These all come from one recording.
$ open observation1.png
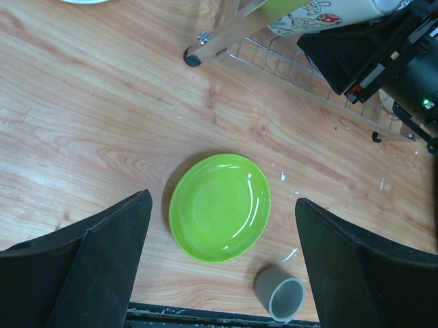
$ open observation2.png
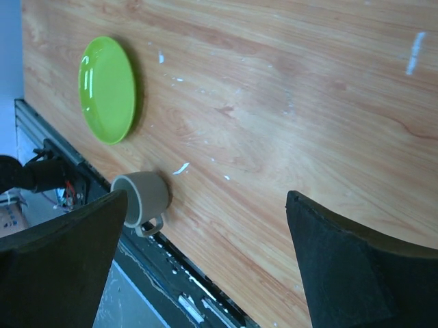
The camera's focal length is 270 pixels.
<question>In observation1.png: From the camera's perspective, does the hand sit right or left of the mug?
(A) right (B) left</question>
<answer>B</answer>
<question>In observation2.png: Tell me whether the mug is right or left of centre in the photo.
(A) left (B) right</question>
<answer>A</answer>
